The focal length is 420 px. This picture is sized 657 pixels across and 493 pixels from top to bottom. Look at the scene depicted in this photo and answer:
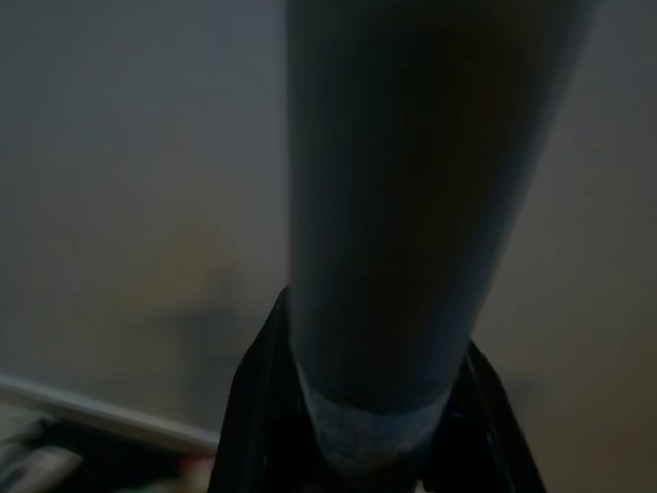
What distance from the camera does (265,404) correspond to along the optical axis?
63 millimetres

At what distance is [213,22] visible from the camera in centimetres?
24.6

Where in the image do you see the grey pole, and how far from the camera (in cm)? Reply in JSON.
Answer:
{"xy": [412, 205], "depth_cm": 4.2}

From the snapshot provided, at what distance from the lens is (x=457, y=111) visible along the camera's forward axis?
0.121ft

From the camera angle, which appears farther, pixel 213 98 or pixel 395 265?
pixel 213 98

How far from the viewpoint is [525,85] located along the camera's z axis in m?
0.039

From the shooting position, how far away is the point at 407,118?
38 millimetres

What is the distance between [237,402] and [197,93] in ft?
0.840

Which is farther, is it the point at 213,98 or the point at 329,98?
the point at 213,98

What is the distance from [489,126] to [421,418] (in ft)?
0.139

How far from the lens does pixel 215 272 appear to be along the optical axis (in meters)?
0.374

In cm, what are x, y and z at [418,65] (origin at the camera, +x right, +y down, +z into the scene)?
(0.8, -1.6, 3.5)

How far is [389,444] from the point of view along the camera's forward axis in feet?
0.200

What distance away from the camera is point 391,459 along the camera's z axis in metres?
0.063

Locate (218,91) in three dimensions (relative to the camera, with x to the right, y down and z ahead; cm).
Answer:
(-7.3, -10.3, 27.3)

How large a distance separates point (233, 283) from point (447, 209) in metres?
0.353
